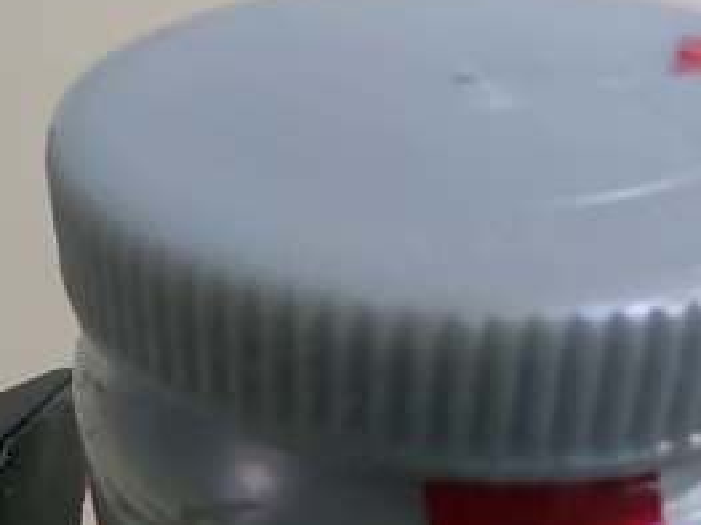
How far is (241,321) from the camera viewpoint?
57 millimetres

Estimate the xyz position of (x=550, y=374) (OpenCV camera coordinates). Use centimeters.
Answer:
(1.0, 0.6, 5.5)

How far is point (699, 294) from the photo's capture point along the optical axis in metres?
0.055

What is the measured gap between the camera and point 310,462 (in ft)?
0.200

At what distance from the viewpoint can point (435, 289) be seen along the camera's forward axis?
55mm

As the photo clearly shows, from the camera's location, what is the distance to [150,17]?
0.405 m

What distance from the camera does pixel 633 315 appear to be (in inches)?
2.12

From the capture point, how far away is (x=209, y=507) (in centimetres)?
6.5

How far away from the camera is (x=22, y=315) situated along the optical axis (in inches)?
9.35

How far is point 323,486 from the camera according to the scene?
0.202ft

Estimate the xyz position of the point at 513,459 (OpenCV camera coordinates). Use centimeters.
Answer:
(0.9, 1.1, 5.8)

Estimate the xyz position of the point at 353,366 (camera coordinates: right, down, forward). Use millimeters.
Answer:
(0, 6, 56)

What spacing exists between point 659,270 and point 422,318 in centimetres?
1.3
